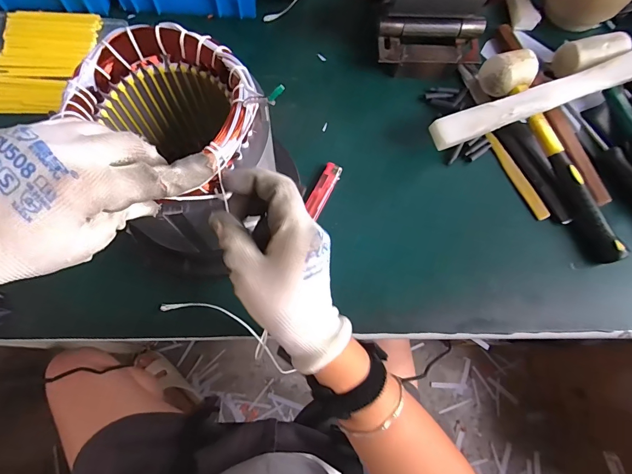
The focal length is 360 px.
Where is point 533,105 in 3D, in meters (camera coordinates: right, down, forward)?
(0.261, -0.157, 0.439)

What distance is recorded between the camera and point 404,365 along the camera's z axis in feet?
1.98

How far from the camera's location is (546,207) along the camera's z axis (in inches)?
17.61

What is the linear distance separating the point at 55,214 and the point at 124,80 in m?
0.16

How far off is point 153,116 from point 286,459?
16.05 inches

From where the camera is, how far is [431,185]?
1.467ft

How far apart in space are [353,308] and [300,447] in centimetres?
20.4

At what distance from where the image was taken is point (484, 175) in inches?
17.85

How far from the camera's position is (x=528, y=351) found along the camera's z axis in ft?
3.54

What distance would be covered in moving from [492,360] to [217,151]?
1.17 metres

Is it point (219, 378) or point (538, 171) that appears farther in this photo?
point (219, 378)

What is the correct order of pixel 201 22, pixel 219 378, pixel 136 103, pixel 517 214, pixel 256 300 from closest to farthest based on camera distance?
1. pixel 256 300
2. pixel 136 103
3. pixel 517 214
4. pixel 201 22
5. pixel 219 378

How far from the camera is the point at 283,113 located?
45.4 centimetres

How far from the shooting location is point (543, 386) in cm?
107.5

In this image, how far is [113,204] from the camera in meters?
0.20

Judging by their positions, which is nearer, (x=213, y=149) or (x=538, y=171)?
(x=213, y=149)

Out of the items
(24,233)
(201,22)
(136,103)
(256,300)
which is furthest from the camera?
(201,22)

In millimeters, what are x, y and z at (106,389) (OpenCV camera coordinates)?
(-373, 273, 628)

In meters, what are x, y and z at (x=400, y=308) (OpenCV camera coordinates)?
(0.091, 0.078, 0.390)

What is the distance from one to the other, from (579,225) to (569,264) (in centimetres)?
4.9

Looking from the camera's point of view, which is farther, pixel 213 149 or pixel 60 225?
pixel 213 149

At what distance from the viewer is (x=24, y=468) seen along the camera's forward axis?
101.0 cm

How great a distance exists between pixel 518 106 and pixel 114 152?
437mm
